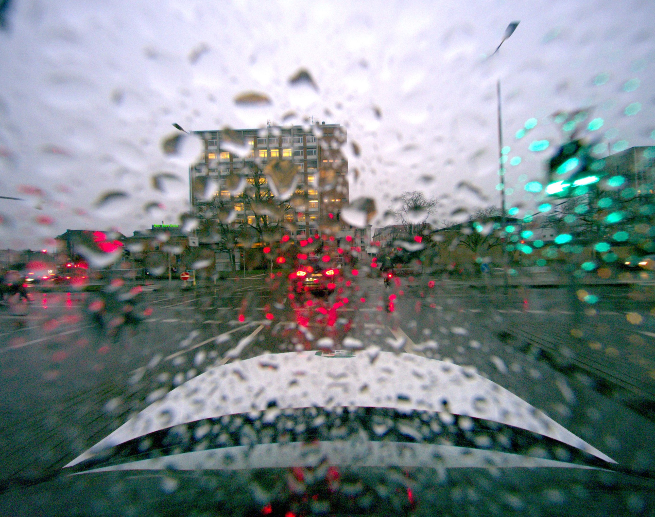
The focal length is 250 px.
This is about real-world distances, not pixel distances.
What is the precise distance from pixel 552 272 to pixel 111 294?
31.6 m

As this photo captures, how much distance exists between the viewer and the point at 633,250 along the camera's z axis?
41839 mm

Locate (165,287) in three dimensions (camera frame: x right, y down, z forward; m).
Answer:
(-11.14, 1.93, 17.13)

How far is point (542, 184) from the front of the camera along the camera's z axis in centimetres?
417

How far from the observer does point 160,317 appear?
16768 millimetres

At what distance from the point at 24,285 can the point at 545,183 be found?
2075cm

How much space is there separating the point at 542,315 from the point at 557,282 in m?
8.92

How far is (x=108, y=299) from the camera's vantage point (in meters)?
2.75

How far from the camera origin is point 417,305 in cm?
767

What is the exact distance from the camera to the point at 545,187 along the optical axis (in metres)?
4.15

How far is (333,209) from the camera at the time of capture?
220 feet

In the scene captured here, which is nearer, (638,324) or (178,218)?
(638,324)

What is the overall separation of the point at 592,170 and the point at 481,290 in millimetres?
9749

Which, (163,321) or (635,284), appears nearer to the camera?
(635,284)

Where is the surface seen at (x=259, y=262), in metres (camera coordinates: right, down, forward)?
(-15.09, 0.97, 54.38)

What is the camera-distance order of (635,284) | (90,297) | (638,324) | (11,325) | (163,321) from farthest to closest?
(163,321), (11,325), (635,284), (638,324), (90,297)

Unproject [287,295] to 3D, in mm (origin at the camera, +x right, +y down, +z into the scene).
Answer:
(-1699, 1526, 10322)

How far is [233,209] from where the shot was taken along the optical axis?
67.6 meters

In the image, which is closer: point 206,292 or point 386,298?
point 386,298

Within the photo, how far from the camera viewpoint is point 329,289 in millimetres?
10598

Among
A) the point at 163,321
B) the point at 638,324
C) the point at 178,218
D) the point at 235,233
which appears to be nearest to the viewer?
the point at 638,324

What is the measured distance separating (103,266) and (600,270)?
228 feet

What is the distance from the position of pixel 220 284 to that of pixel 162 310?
4486 millimetres
